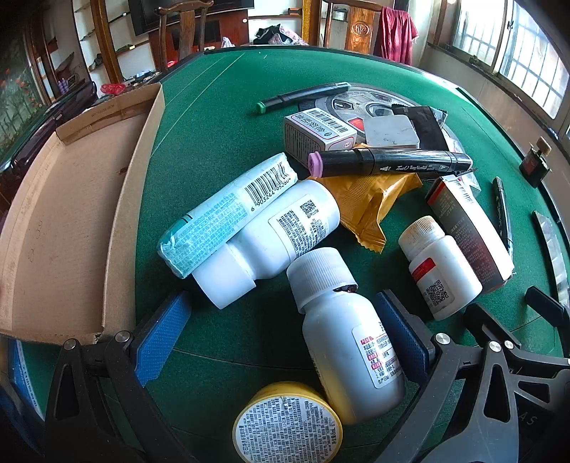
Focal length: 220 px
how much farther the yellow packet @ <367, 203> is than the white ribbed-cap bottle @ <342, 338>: 46mm
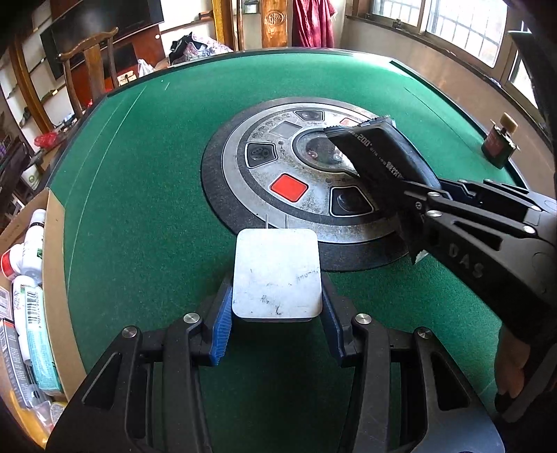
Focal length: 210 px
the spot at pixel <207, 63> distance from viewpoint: 373mm
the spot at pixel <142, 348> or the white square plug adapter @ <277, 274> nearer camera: the spot at pixel <142, 348>
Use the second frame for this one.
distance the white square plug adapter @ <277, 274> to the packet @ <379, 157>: 113mm
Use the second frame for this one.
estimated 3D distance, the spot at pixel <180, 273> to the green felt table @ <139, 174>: 124mm
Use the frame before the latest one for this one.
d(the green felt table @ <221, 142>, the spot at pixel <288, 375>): 197mm
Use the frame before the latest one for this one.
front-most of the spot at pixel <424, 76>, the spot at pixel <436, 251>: the spot at pixel <436, 251>
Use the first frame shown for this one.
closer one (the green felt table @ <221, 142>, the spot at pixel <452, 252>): the spot at pixel <452, 252>
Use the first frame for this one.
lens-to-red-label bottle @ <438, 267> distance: 94mm
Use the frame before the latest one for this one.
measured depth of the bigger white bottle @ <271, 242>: 101mm
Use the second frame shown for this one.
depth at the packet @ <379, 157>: 141mm
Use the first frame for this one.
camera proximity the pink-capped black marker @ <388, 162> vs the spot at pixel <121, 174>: the pink-capped black marker @ <388, 162>
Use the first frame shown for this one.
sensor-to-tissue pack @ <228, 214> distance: 91mm
